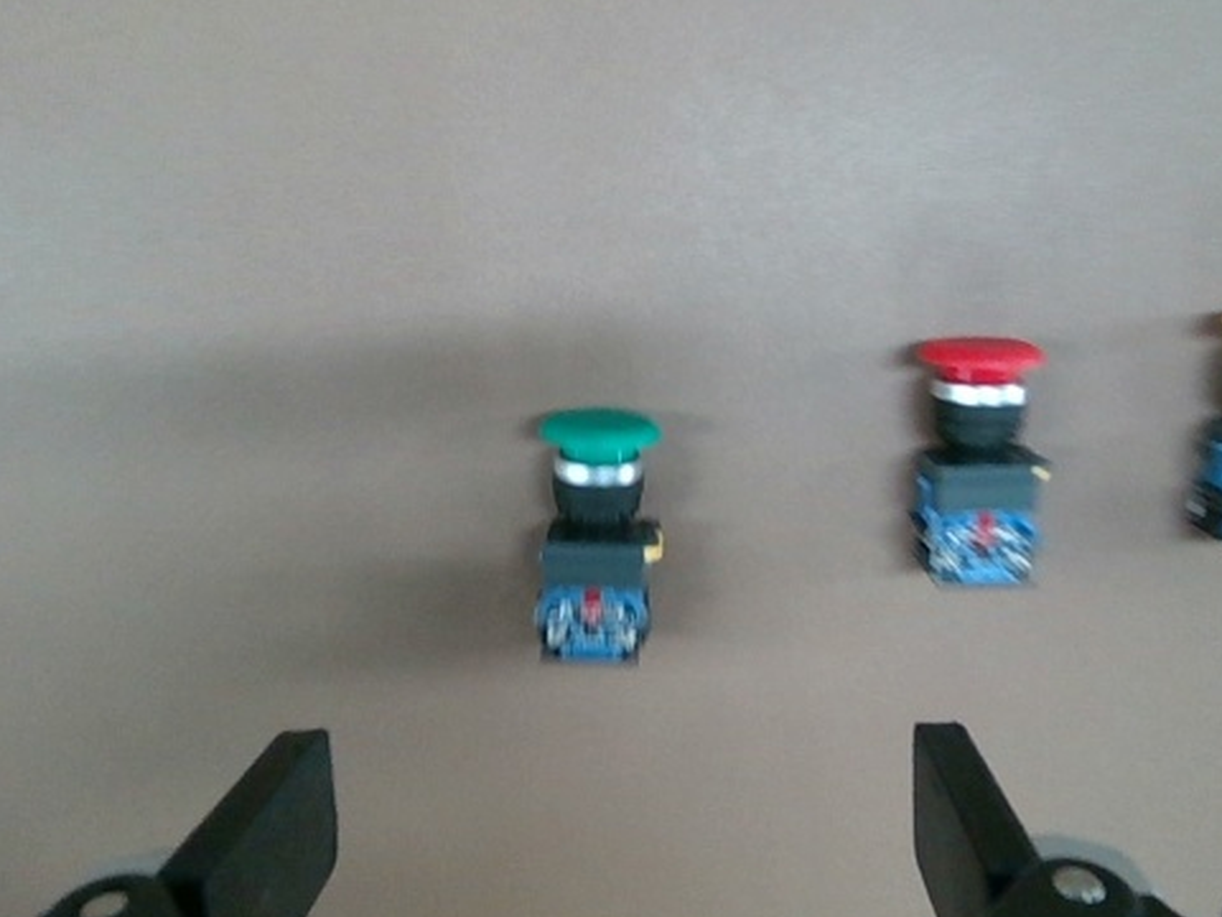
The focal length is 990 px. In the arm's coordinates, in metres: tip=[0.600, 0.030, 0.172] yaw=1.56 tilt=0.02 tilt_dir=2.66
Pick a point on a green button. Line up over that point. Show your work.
Green button: pixel (599, 569)
Going straight down, the gripper lands at: (647, 511)
Gap right in the picture: about -0.015 m
Gap up in the picture: about -0.014 m
Picture right, in the arm's axes = (cos(yaw), sin(yaw)) = (cos(1.56), sin(1.56)) = (0.011, 1.000)
Picture up, in the arm's axes = (-sin(yaw), cos(yaw)) = (-1.000, 0.011)
Move = gap right * picture right + gap up * picture up = -0.015 * (0.011, 1.000) + (-0.014) * (-1.000, 0.011) = (0.014, -0.015) m
New position = tip + move = (0.600, 0.030) + (0.014, -0.015) = (0.614, 0.015) m
Length of the move = sqrt(0.014^2 + (-0.015)^2) = 0.021 m
Lined up already (within 0.02 m)? 0.021 >= 0.02, so no
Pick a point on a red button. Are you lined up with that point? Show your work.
Red button: pixel (978, 487)
Going straight down, the gripper lands at: (647, 511)
Gap right in the picture: about 0.104 m
Gap up in the picture: about 0.010 m
Picture right, in the arm's axes = (cos(yaw), sin(yaw)) = (cos(1.56), sin(1.56)) = (0.011, 1.000)
Picture up, in the arm's axes = (-sin(yaw), cos(yaw)) = (-1.000, 0.011)
Move = gap right * picture right + gap up * picture up = 0.104 * (0.011, 1.000) + 0.010 * (-1.000, 0.011) = (-0.009, 0.104) m
New position = tip + move = (0.600, 0.030) + (-0.009, 0.104) = (0.591, 0.134) m
Length of the move = sqrt((-0.009)^2 + 0.104^2) = 0.104 m
Lined up (within 0.02 m)? 0.104 >= 0.02, so no
